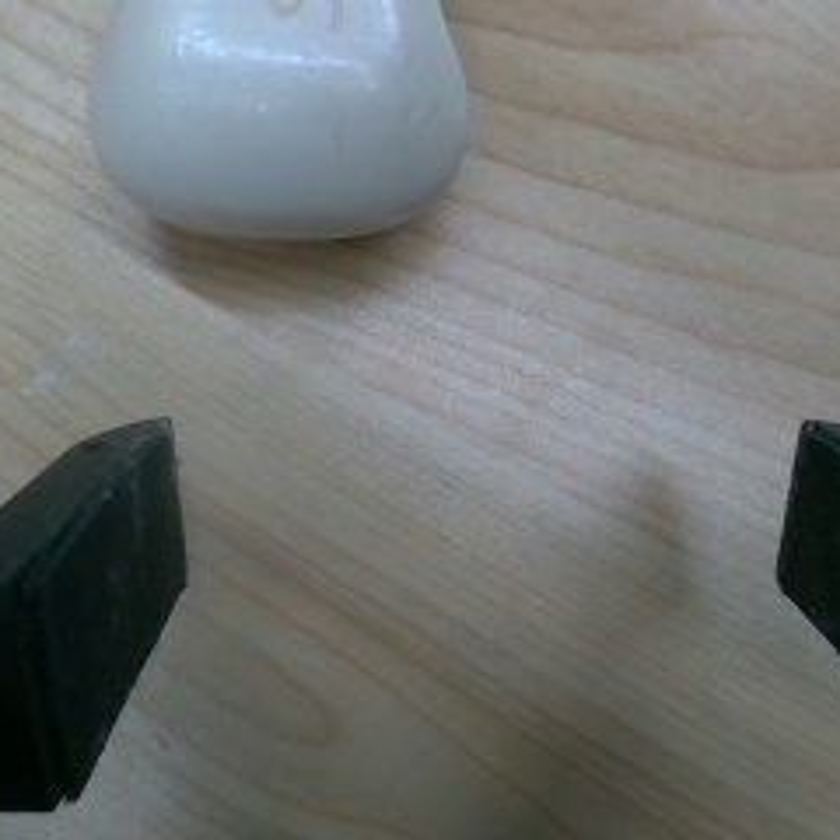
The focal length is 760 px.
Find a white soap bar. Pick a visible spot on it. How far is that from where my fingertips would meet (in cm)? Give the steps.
Where the fingertips would meet: pixel (482, 463), depth ≈ 11.2 cm
White soap bar: pixel (281, 106), depth ≈ 9.3 cm
Forward = object depth − fingertip depth = 9.3 − 11.2 = -1.9 cm
Right of the fingertips ≈ -2.6 cm
Down from the fingertips ≈ -4.5 cm
Total distance = √(forward² + right² + down²) = √((-1.9)² + (-2.6)² + (-4.5)²) = 5.5 cm
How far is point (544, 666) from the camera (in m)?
0.113
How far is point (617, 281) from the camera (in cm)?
12.2
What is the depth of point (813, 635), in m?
0.116
